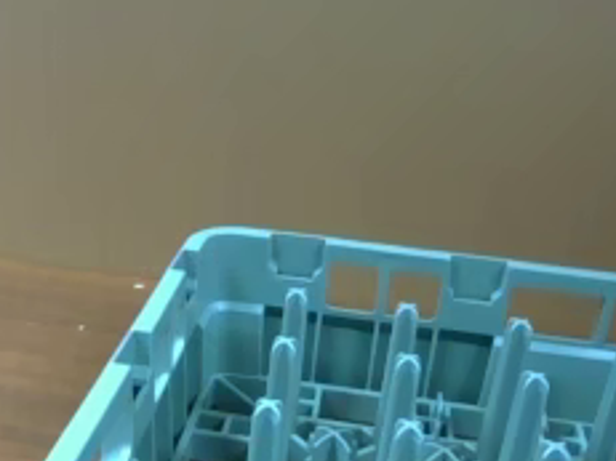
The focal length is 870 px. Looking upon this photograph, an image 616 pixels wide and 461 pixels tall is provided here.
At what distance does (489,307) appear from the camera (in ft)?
1.51

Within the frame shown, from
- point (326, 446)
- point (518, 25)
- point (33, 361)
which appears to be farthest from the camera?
point (518, 25)

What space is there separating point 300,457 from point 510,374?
11.6 centimetres

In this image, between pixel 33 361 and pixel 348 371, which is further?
pixel 33 361

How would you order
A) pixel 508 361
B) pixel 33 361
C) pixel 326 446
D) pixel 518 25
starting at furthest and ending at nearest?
pixel 518 25 > pixel 33 361 > pixel 508 361 > pixel 326 446

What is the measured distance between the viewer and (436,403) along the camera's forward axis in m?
0.47

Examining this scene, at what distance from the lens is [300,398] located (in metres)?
0.46

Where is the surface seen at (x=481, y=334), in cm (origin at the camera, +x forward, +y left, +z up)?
(46.4, -9.2, -5.6)

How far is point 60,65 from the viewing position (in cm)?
60.2

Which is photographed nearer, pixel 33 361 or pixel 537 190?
pixel 33 361

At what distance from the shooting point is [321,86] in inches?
23.10

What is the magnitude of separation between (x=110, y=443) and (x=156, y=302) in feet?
0.25

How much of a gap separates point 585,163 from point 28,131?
38.5 centimetres

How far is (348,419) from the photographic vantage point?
0.46 meters

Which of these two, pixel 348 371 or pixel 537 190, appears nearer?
pixel 348 371

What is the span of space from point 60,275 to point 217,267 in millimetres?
223

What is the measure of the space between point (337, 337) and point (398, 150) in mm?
172

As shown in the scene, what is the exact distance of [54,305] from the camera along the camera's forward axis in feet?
1.93

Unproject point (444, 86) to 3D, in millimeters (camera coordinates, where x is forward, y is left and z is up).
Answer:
(578, -87, 92)

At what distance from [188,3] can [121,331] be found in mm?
220

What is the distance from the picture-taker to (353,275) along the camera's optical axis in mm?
479

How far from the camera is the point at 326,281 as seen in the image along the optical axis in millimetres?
466

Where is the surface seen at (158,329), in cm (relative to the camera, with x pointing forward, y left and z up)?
(35.6, 6.2, -4.1)
